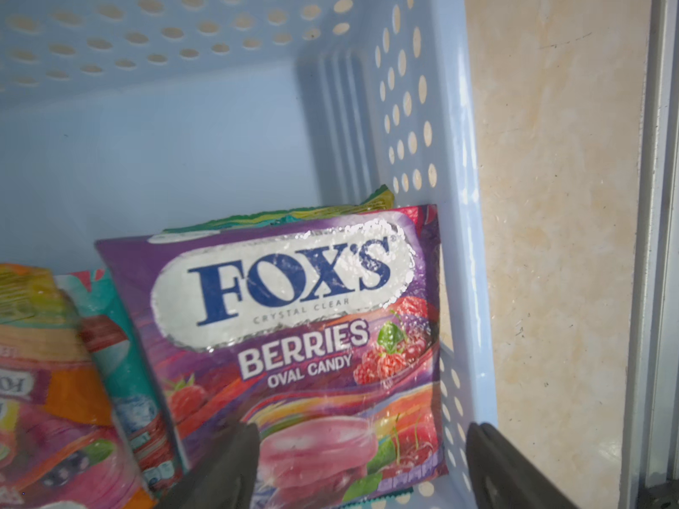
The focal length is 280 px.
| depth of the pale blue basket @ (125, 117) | 14.9 cm. |
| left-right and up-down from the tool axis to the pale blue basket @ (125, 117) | 12.0 cm to the left / 8.7 cm up. |
